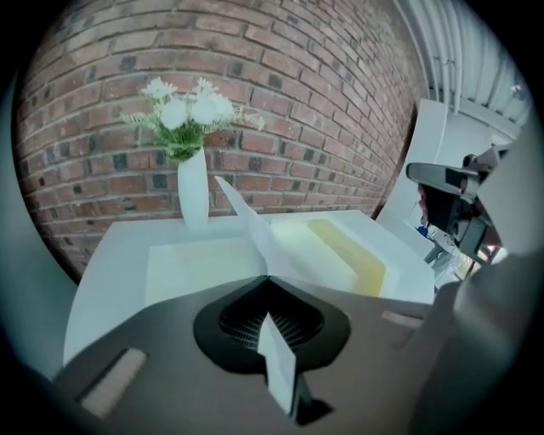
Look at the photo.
Seen from the camera, the surface at (252, 105) lies at a depth of 10.4 inches.
The surface at (274, 222) is at a depth of 14.2 inches.
The estimated depth of the surface at (176, 183) from the camera is 11.3 inches.
The estimated depth of the surface at (156, 255) from the camera is 8.7 inches.
Depth-wise, of the surface at (279, 194) and the surface at (296, 103), the nearer is the surface at (296, 103).
